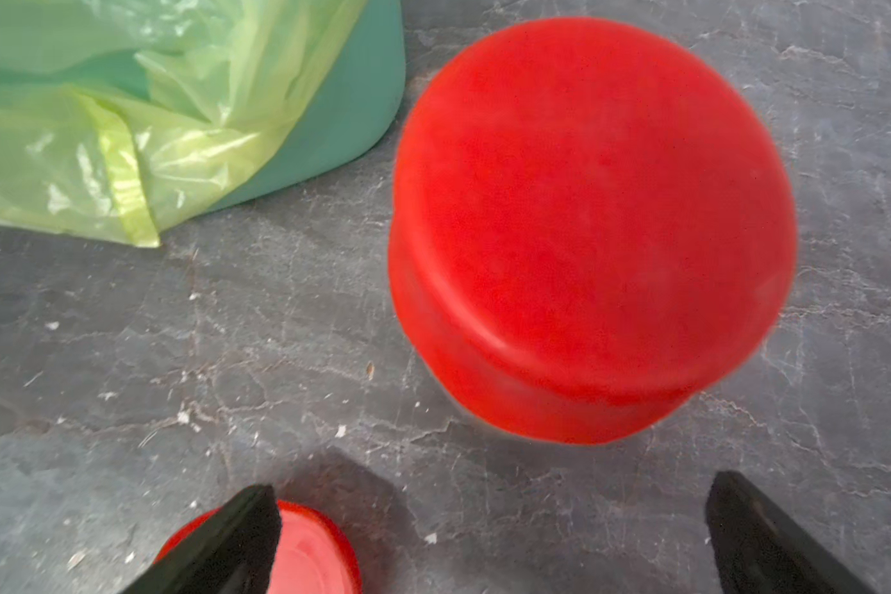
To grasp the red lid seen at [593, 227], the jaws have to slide right.
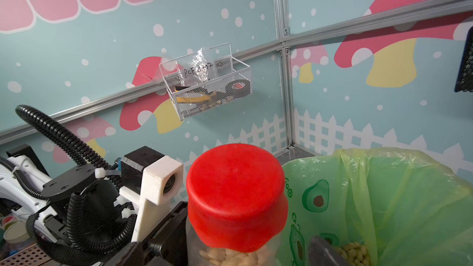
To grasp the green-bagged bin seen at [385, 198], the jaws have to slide right.
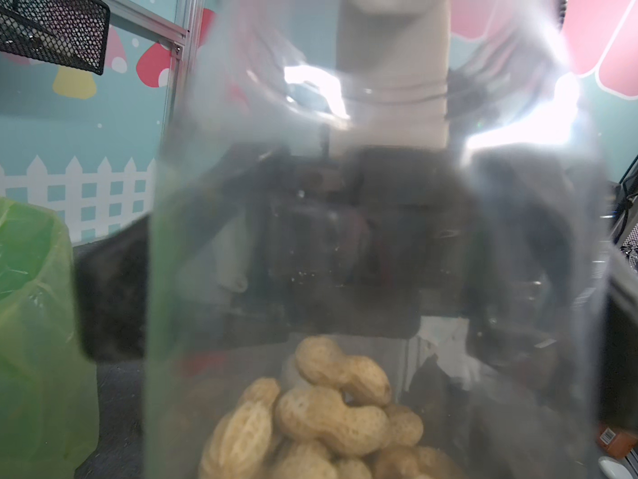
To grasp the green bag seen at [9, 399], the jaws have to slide left.
